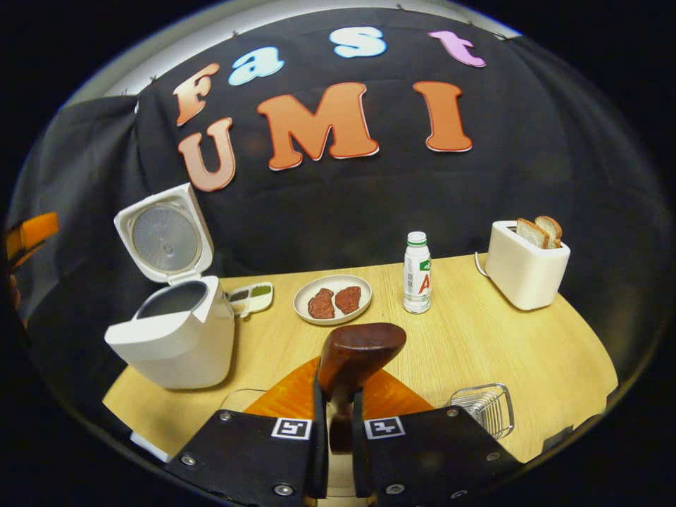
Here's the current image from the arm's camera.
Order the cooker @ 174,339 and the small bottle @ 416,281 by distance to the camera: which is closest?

cooker

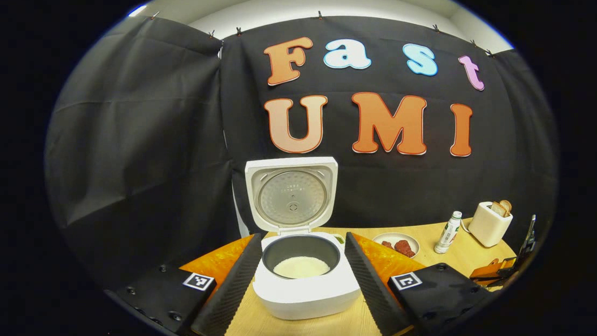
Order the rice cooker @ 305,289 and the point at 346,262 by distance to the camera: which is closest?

rice cooker @ 305,289

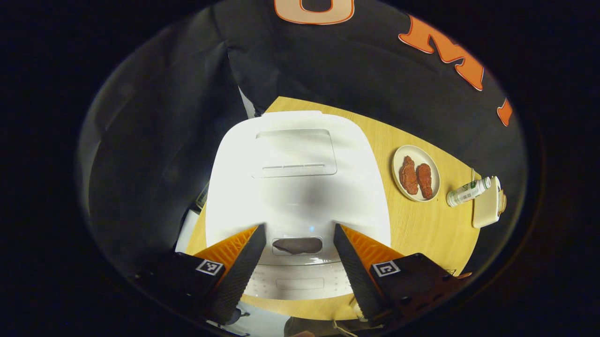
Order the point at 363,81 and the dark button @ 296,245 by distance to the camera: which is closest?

dark button @ 296,245

